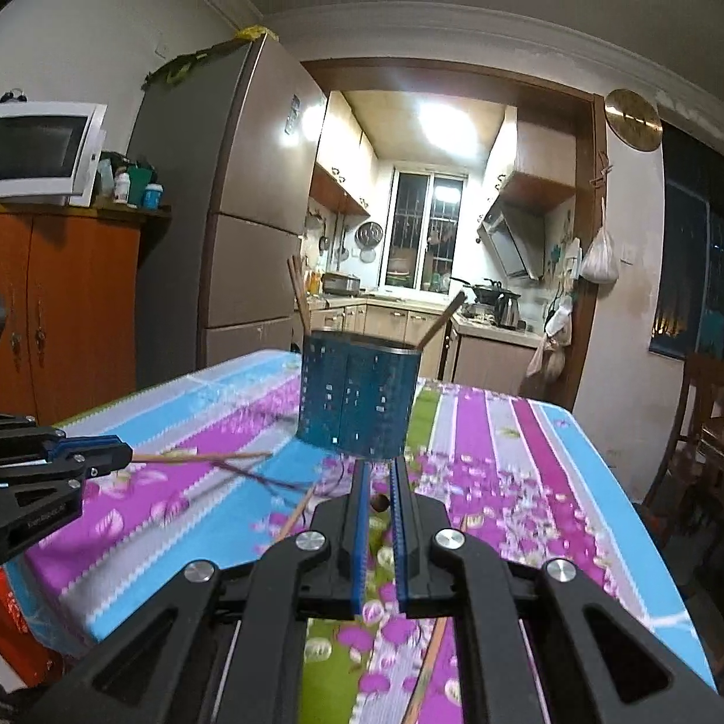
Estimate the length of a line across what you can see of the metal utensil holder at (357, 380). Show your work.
Actual size ≈ 14.1 cm
Edge pixels: (300, 385), (411, 404)
Size in pixels = √((411 - 300)² + (404 - 385)²) = 113 px
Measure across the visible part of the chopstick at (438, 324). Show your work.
Actual size ≈ 8.6 cm
Edge pixels: (418, 349), (464, 292)
Size in pixels = √((464 - 418)² + (349 - 292)²) = 73 px
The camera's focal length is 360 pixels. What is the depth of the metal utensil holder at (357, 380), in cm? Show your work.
Depth = focal length × actual size / size in pixels = 360 × 14.1 / 113 = 44.9 cm
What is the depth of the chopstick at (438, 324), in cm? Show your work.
Depth = focal length × actual size / size in pixels = 360 × 8.6 / 73 = 42.4 cm
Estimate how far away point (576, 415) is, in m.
1.49
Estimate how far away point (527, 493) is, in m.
0.40
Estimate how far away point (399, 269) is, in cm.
368.3
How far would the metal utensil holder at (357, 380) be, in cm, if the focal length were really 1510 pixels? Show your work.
Depth = focal length × actual size / size in pixels = 1510 × 14.1 / 113 = 188.4 cm
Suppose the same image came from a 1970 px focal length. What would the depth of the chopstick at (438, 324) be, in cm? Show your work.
Depth = focal length × actual size / size in pixels = 1970 × 8.6 / 73 = 232.1 cm
